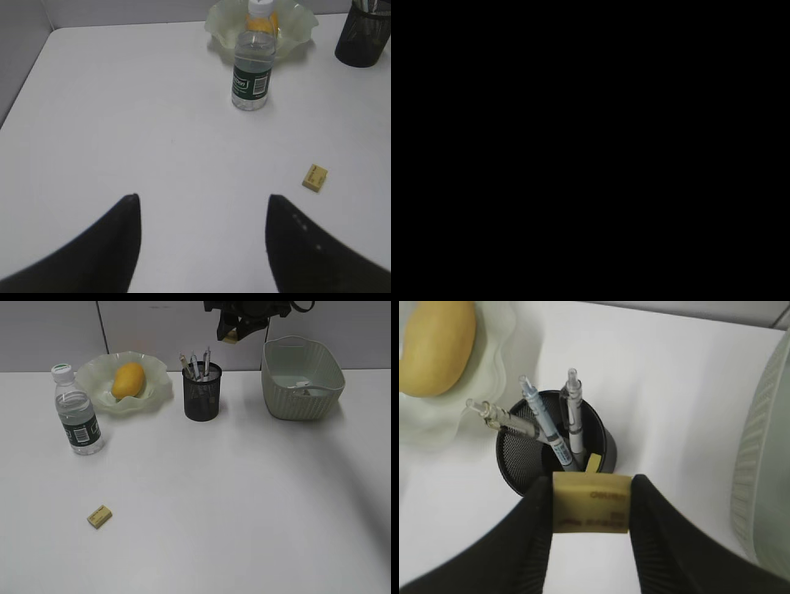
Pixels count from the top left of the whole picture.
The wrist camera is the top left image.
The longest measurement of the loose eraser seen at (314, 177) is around 34 mm.
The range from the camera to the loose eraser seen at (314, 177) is 392 mm.
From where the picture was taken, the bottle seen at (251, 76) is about 440 mm away.
